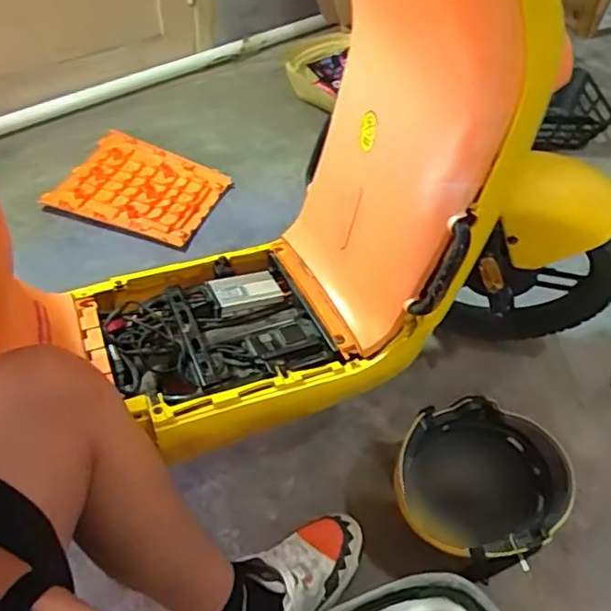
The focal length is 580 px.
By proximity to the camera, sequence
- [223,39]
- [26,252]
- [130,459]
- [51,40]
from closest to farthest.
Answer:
[130,459], [26,252], [51,40], [223,39]

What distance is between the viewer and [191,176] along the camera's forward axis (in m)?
1.281

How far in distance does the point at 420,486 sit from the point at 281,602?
0.280 metres

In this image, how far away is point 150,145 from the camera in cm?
131.7

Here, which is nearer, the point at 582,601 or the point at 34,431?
the point at 34,431

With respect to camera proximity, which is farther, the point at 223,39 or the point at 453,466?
the point at 223,39

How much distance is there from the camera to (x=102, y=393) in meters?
0.573

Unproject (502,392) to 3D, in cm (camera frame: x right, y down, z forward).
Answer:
(36.3, 15.9, 106.2)

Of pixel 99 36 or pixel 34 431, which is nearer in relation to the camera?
pixel 34 431

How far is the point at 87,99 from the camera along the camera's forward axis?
4.417ft

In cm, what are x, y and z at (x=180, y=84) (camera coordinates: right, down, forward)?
(-31.5, -55.9, 145.1)

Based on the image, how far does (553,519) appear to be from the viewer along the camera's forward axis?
2.685 ft

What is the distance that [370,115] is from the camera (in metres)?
0.703

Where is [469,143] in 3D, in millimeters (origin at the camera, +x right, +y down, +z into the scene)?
(176, -174, 607)

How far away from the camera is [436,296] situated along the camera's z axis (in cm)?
69.6

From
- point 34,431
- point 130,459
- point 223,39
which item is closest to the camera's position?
point 34,431

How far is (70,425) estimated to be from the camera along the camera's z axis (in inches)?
21.25

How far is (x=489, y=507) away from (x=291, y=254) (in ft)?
1.599

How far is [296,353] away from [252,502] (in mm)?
277

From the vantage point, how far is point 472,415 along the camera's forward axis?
87.7cm

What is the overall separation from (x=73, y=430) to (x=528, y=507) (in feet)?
2.168

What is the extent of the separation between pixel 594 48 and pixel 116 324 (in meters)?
1.708

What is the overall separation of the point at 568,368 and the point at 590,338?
10.3 centimetres
